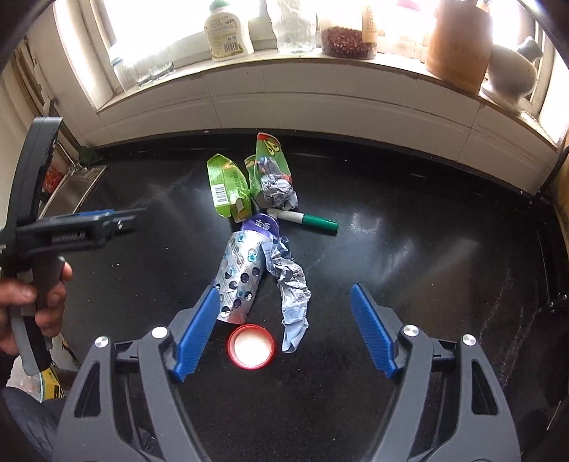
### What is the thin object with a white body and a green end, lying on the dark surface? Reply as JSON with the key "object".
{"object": "marker pen"}

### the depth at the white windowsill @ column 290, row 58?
24 centimetres

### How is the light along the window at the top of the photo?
Very bright, partly overexposed

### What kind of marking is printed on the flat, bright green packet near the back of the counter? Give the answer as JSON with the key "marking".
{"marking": "barcode"}

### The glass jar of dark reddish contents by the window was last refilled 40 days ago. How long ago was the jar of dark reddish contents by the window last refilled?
40 days ago

